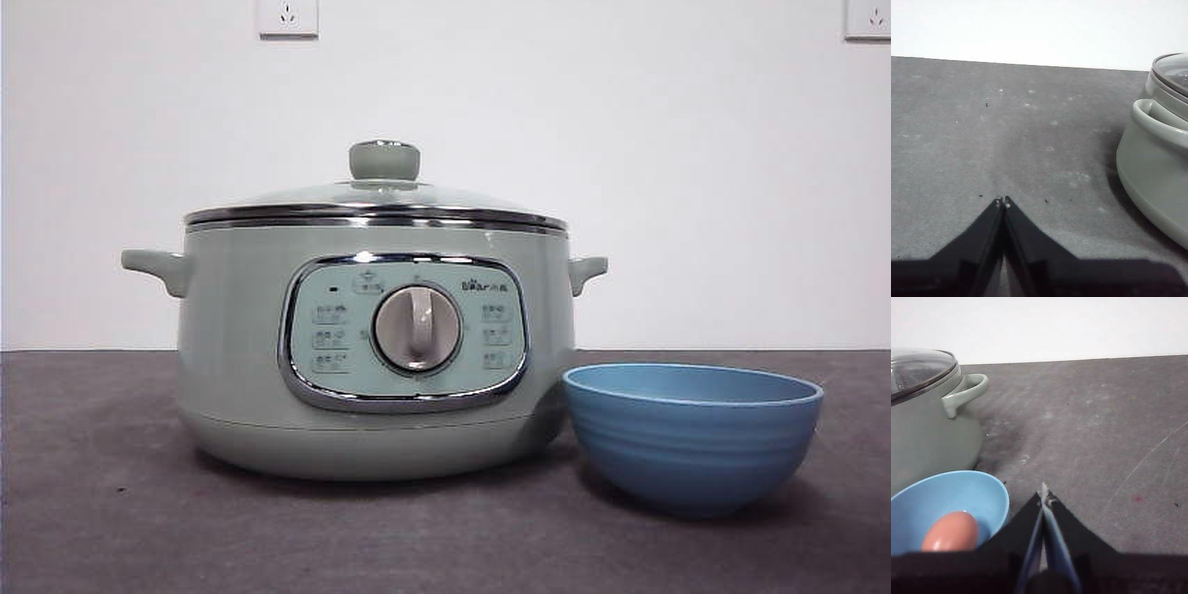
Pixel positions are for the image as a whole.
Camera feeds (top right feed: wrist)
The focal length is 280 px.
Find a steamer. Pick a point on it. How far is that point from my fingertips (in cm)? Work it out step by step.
Where the fingertips would meet: at (1002, 205), depth ≈ 13.3 cm
Steamer: at (1158, 168), depth ≈ 24.6 cm
Ahead = object depth - fingertip depth = 24.6 - 13.3 = 11.3 cm
Right of the fingertips ≈ 13.6 cm
Down from the fingertips ≈ -1.0 cm
Distance = √(ahead² + right² + down²) = √(11.3² + 13.6² + (-1.0)²) = 17.7 cm
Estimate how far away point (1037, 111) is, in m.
0.501
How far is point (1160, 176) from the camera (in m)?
0.247
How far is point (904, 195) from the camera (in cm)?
29.8
